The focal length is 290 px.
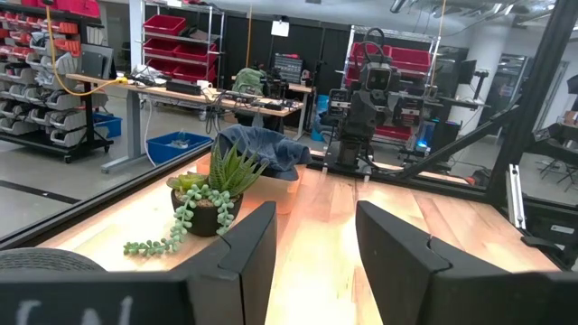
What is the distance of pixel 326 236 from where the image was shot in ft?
1.541

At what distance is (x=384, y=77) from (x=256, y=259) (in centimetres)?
56.4

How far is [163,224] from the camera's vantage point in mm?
437

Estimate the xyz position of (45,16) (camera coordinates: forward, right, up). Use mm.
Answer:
(2472, -2099, 1268)

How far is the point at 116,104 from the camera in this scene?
12.933 ft

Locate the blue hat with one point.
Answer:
(262, 147)

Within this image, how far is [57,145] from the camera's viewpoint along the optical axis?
277.5 centimetres

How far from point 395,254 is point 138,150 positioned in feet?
10.990

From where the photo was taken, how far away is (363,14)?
4.244 m

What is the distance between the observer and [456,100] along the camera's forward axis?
3.282 meters

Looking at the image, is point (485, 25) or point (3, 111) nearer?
point (3, 111)

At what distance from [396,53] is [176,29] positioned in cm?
336.4

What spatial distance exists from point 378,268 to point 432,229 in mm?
523

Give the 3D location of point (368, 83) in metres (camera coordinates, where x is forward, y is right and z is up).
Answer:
(0.578, 0.152, 0.162)

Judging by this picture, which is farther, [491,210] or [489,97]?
[489,97]

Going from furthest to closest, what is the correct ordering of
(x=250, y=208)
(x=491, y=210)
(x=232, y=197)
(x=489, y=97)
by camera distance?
1. (x=489, y=97)
2. (x=491, y=210)
3. (x=250, y=208)
4. (x=232, y=197)

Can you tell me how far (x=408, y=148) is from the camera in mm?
3570

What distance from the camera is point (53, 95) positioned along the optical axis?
8.505 ft
